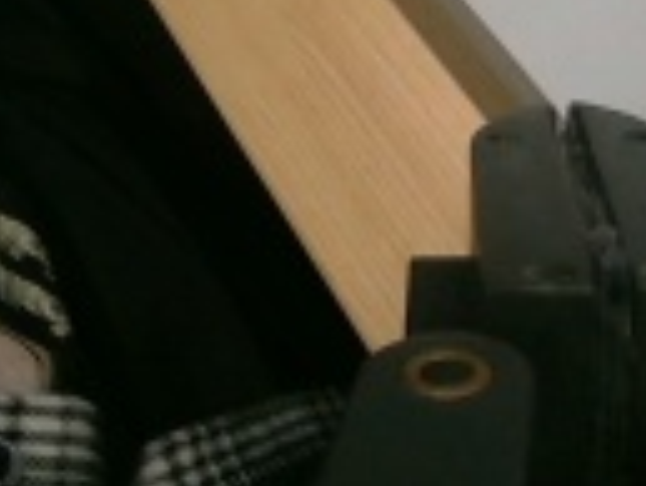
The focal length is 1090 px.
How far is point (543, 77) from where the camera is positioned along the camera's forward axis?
198mm

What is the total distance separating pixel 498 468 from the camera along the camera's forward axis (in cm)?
6.3

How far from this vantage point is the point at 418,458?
0.065 meters

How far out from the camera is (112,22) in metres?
0.265

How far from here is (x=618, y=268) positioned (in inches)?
3.18

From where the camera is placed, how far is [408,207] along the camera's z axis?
0.206 m

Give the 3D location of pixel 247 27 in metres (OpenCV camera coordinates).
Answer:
(-0.016, -0.047, 0.238)

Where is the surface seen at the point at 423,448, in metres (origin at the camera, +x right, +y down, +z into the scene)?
(0.006, 0.012, 0.066)

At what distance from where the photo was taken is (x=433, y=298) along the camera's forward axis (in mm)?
89

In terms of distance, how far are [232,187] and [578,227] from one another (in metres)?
0.151

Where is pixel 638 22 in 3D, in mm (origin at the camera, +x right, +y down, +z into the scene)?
(60, -42, 198)

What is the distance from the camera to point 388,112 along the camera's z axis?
216mm

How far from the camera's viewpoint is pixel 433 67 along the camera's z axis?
216 millimetres
